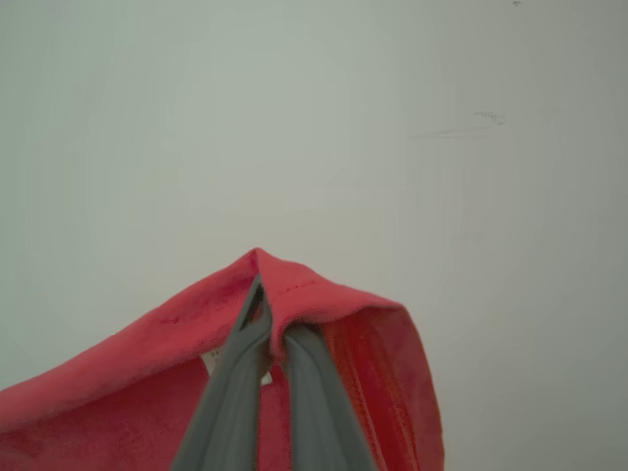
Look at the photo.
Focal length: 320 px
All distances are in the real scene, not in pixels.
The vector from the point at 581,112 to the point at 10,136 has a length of 28.7 in.
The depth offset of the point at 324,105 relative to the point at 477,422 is 3.2 in.
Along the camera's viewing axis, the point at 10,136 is 16.3 in out.
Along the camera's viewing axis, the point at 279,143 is 16.4 in out.
